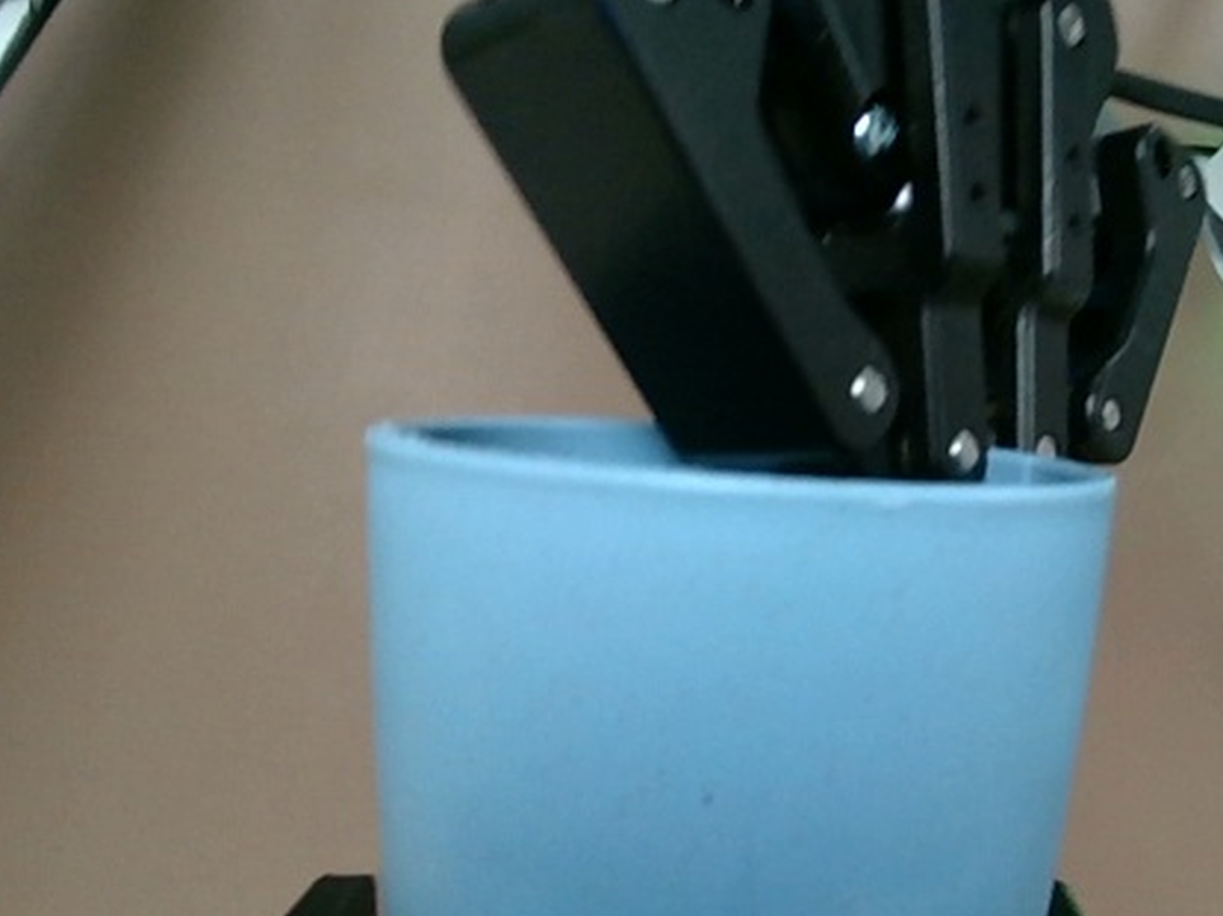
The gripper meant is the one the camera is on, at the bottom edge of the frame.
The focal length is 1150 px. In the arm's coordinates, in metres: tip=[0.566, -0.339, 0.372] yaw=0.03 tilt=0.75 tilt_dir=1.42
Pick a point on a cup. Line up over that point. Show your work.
Cup: at (723, 728)
Spot straight below the gripper: (697, 906)
Offset right in the picture ≈ -0.005 m (measured in the arm's xy plane; from this camera angle, the point appears right of the landing spot)
Offset up in the picture ≈ -0.007 m (measured in the arm's xy plane; from this camera angle, the point appears above the landing spot)
Picture right, in the arm's axes = (cos(yaw), sin(yaw)) = (cos(0.03), sin(0.03)) = (1.000, 0.030)
Picture up, in the arm's axes = (-sin(yaw), cos(yaw)) = (-0.030, 1.000)
Move = offset right × picture right + offset up × picture up = -0.005 × (1.000, 0.030) + (-0.007) × (-0.030, 1.000) = (-0.005, -0.007) m
Goal = tip + move = (0.566, -0.339) + (-0.005, -0.007) = (0.561, -0.346) m
Length of the move = √((-0.005)² + (-0.007)²) = 0.009 m
Lined up to begin with (within 0.02 m)? 0.009 < 0.02, so yes
